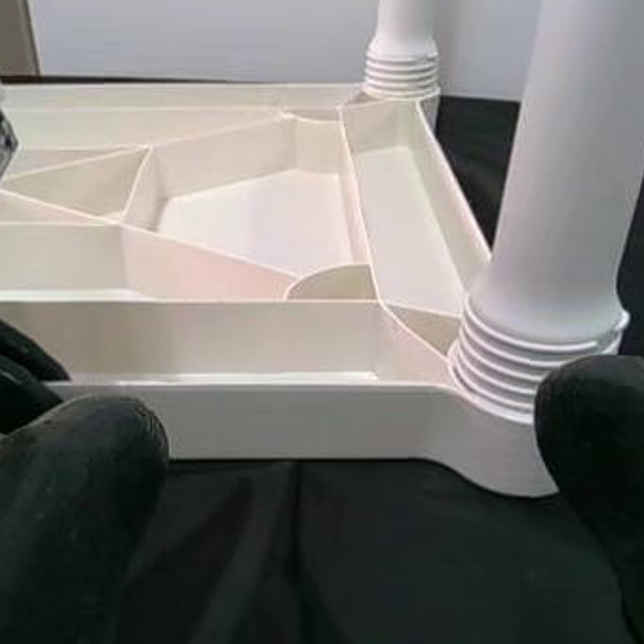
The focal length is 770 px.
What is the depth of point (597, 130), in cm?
19.3
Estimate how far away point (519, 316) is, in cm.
22.8
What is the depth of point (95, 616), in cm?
7.2
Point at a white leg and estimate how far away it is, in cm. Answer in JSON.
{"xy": [546, 308], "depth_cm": 22.3}
